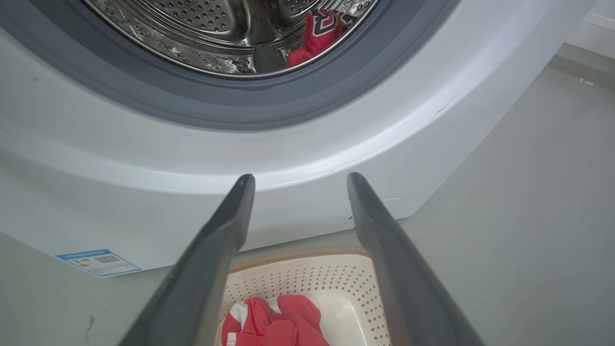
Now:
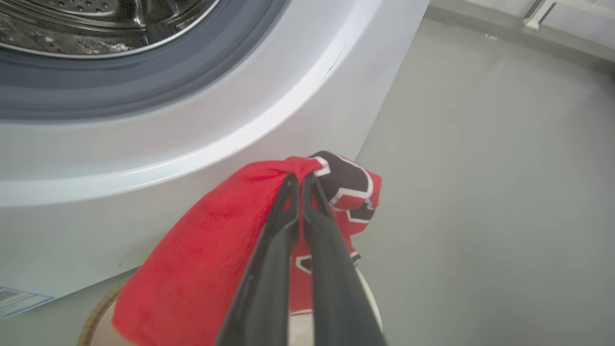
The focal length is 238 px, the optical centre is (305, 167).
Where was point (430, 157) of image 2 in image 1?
[508, 206]
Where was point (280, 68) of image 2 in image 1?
[390, 106]
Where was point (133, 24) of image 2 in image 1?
[241, 44]
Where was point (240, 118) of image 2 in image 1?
[340, 145]
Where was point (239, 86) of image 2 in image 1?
[350, 117]
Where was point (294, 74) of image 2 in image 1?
[400, 112]
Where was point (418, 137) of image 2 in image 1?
[496, 181]
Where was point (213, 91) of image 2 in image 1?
[328, 119]
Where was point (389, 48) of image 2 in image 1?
[500, 98]
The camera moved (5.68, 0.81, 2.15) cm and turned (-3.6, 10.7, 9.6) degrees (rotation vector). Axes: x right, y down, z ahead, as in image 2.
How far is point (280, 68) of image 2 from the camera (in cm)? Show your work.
Match in image 1: (390, 106)
Lens distortion: small
Corrected for the turn = (390, 106) rotated by (3.6, -10.7, -9.6) degrees = (332, 83)
Parallax in x = 332 - 280 = 52 px
Pixels from centre = 332 - 305 = 27 px
Depth = (focal length * move right - pixels from centre * move ahead) / parallax = (238 * 5.68 - 27 * 2.15) / 52 = (1351.84 - 58.05) / 52 = 1293.79 / 52 = 24.9 cm
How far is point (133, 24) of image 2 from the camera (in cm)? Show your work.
Match in image 1: (241, 44)
Lens distortion: too large to triangulate
Depth by eye: about 45.6 cm
